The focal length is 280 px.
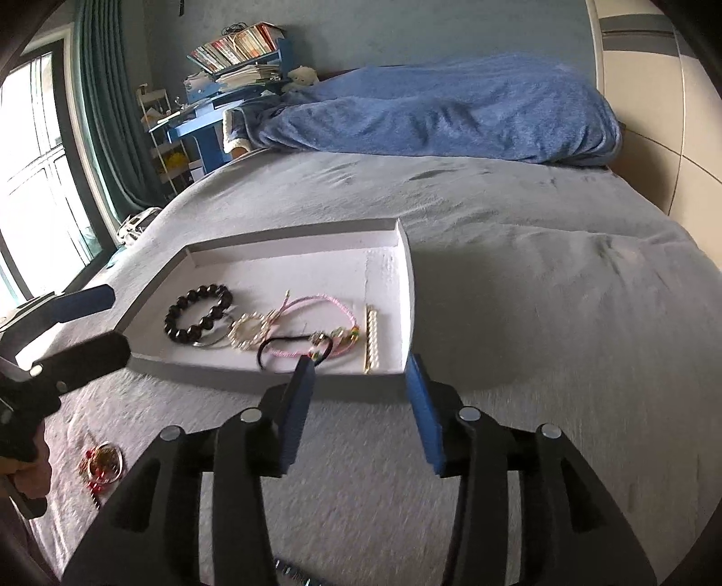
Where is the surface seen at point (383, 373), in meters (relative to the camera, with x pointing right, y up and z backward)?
(0.014, -0.042, -0.146)

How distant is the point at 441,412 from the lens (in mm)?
77

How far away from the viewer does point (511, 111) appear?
59.7 centimetres

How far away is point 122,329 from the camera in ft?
0.711

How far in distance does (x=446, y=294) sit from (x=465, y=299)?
0.018 metres

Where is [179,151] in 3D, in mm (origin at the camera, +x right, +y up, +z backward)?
(-1398, 1136, -1627)

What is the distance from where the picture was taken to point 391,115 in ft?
2.370

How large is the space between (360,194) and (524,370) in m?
0.384

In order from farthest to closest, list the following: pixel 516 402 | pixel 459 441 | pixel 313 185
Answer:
1. pixel 313 185
2. pixel 516 402
3. pixel 459 441

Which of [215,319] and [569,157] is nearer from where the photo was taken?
[215,319]

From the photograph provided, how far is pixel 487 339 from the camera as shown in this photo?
19.7 centimetres

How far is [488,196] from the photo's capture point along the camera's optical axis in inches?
16.26

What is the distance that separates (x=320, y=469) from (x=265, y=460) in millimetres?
97

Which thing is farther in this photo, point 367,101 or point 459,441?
point 367,101

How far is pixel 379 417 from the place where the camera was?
16.3cm

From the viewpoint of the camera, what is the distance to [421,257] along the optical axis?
294 millimetres

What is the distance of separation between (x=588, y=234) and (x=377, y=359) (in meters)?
0.365

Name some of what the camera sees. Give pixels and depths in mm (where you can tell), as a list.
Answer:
- bead bracelet (198, 310)
- pink cord (315, 299)
- pearl bar (370, 338): 210 mm
- bed (541, 293): 224 mm
- black hair tie (289, 347)
- pearl ring (251, 331)
